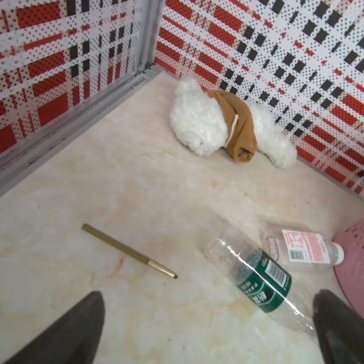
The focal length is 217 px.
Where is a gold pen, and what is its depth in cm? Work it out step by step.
Position in the image: (128, 250)
Edge pixels: (82, 225), (177, 277)
Apparent size = sqrt((177 - 82)**2 + (277 - 225)**2) = 108 px
Actual size ~ 14.5 cm
Distance from the camera = focal length * actual size / apparent size = 217 * 14.5 / 108 = 29.1 cm
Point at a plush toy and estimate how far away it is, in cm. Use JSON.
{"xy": [207, 123], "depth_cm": 38.9}
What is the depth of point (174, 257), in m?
0.320
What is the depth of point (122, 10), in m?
0.440
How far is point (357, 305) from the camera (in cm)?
38.4
